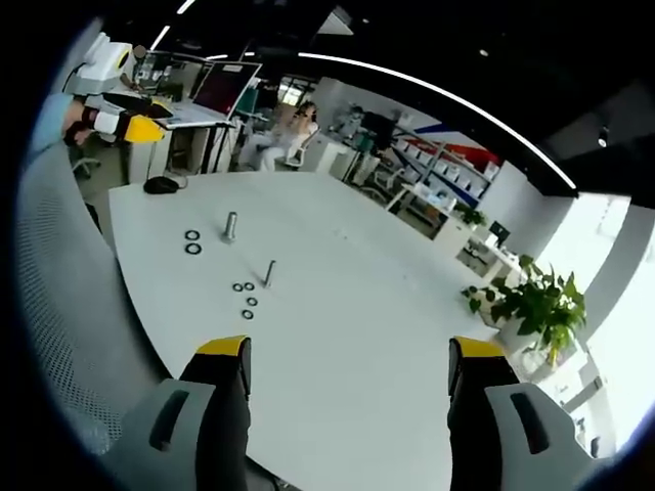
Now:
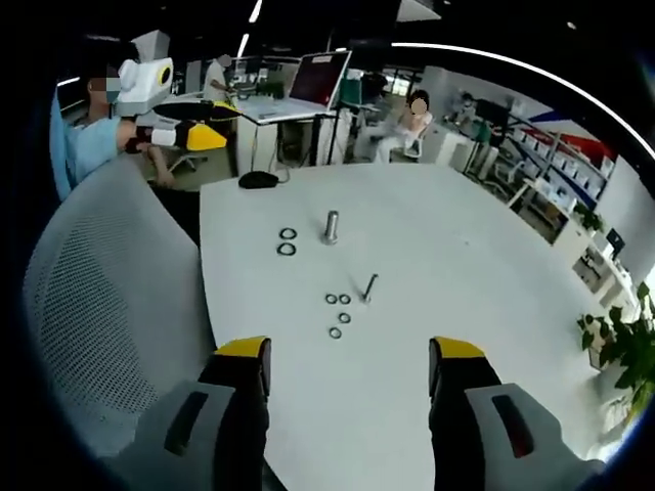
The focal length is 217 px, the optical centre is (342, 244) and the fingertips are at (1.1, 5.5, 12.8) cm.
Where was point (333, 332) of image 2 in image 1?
[246, 314]
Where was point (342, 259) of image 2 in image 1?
[241, 254]
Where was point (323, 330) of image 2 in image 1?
[237, 313]
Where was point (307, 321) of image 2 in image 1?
[220, 309]
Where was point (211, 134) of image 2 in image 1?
[152, 126]
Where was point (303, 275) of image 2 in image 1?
[210, 270]
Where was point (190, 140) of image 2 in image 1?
[131, 130]
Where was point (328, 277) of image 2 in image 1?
[231, 271]
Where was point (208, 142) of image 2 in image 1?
[147, 134]
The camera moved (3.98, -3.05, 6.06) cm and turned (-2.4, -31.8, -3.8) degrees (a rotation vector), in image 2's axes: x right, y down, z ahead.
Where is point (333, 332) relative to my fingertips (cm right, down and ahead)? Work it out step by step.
Same point in image 1: (246, 314)
Lens distortion: too large to triangulate
Depth by eye ~ 28.4 cm
Right of the camera ~ -1.3 cm
Down from the camera ~ 12.2 cm
Offset = (right, down, depth) - fingertips = (-1.3, 12.2, 28.4) - (1.1, 5.5, 12.8) = (-2.4, 6.7, 15.6) cm
Is that point where the fingertips would close? no
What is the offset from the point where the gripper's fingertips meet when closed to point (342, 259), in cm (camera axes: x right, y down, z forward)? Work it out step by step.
Same point in image 1: (241, 254)
Lens distortion: too large to triangulate
Depth by eye ~ 39.4 cm
Right of the camera = (x - centre x) * depth / focal length = (342 - 342) * 39.4 / 217 = 0.0 cm
Down from the camera = (y - centre y) * depth / focal length = (259 - 244) * 39.4 / 217 = 2.7 cm
Offset = (right, down, depth) - fingertips = (0.0, 2.7, 39.4) - (1.1, 5.5, 12.8) = (-1.1, -2.8, 26.6) cm
Is that point where the fingertips would close? no
